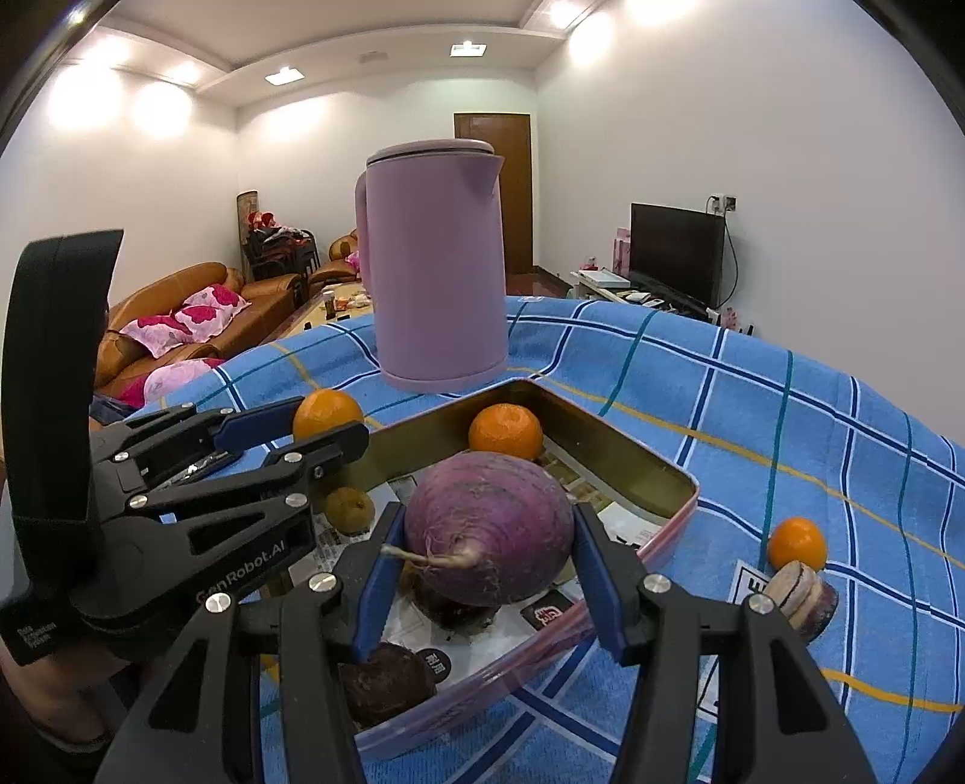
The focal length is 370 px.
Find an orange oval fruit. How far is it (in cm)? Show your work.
Location: (504, 428)
Edge pixels: (471, 423), (542, 435)
Size in pixels = sqrt((542 - 471)**2 + (435 - 423)**2) = 72 px
Physical size ~ 4.5 cm
Distance = focal length * physical size / size in pixels = 370 * 4.5 / 72 = 23.1 cm
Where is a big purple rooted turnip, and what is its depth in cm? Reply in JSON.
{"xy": [487, 518], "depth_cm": 9.2}
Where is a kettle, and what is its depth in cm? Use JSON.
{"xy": [427, 199], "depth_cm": 25.6}
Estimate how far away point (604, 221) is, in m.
2.426
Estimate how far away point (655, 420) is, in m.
0.287
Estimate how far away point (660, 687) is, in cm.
4.4
